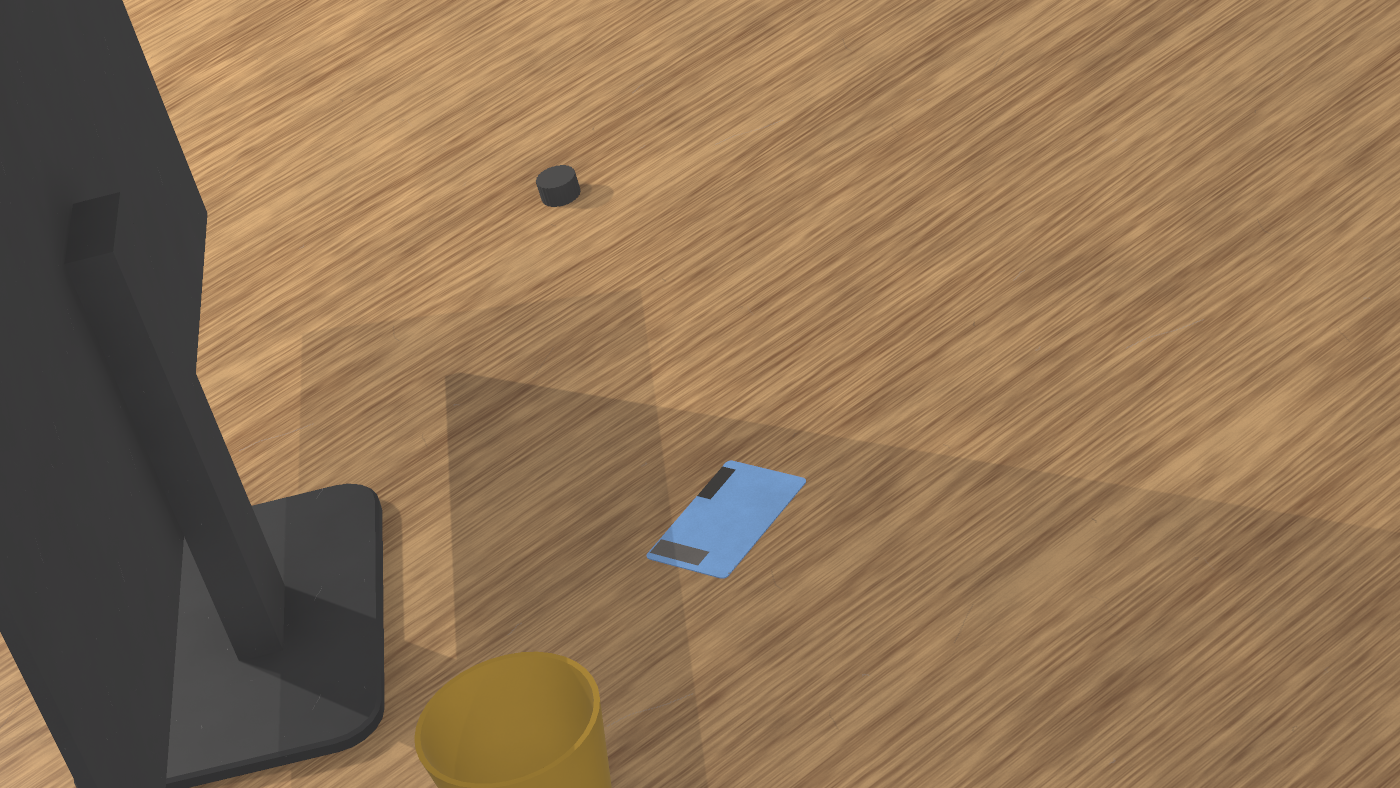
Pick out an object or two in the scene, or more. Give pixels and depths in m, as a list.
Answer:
- monitor (148, 455): 1.567 m
- card (726, 519): 1.661 m

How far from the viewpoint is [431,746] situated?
1454mm

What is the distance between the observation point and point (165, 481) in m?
1.572

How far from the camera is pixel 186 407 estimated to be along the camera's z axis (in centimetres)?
156.1

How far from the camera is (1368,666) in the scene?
57.57 inches

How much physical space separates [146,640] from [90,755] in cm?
14.4

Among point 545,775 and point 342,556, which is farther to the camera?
point 342,556

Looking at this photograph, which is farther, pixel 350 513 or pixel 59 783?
pixel 350 513

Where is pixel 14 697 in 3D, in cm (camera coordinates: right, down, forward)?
(-38.1, 16.9, 168.4)

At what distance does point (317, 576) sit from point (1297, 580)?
541mm

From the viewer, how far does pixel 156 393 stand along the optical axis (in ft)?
5.049

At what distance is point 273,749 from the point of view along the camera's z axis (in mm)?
1584

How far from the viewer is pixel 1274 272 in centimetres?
172.3

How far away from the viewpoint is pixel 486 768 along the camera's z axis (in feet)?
4.896

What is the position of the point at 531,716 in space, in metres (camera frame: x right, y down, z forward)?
(-0.083, 0.159, 1.490)

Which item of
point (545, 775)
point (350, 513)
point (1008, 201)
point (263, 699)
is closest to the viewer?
point (545, 775)

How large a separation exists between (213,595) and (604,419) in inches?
10.44

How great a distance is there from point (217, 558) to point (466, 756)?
0.684 ft
